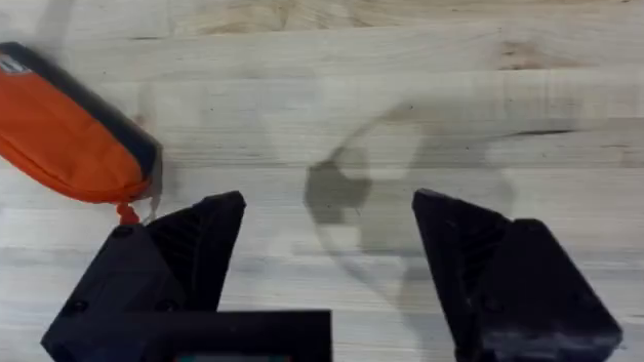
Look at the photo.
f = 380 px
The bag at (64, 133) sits 33.6 cm from the camera.
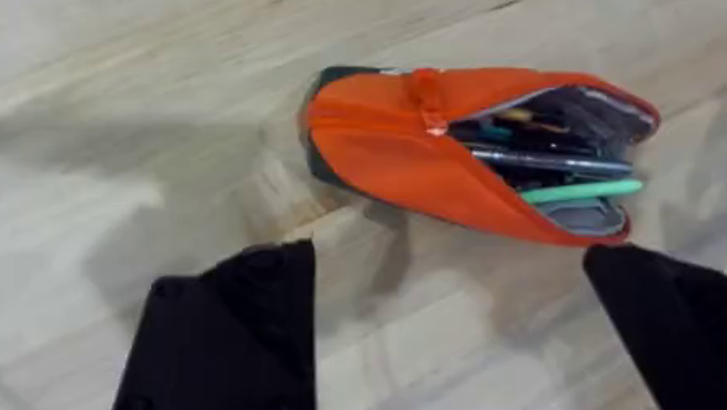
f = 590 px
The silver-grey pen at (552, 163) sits 41.2 cm from the camera.
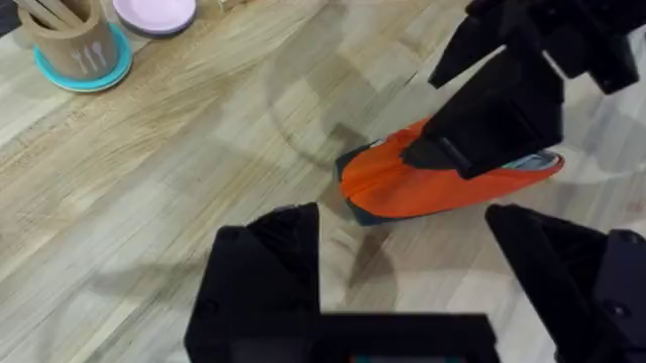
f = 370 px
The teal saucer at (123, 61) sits 35.2 cm from the camera.
